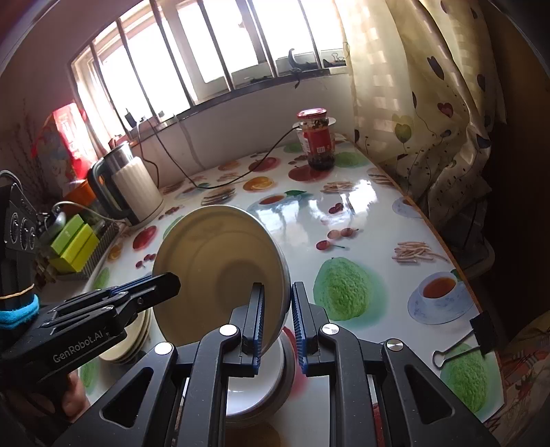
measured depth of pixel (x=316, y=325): 8.3 cm
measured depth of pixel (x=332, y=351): 7.0 cm
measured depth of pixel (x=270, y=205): 41.1 cm
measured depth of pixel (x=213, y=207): 14.4 cm
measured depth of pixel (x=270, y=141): 64.0 cm
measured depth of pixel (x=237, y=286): 15.4 cm
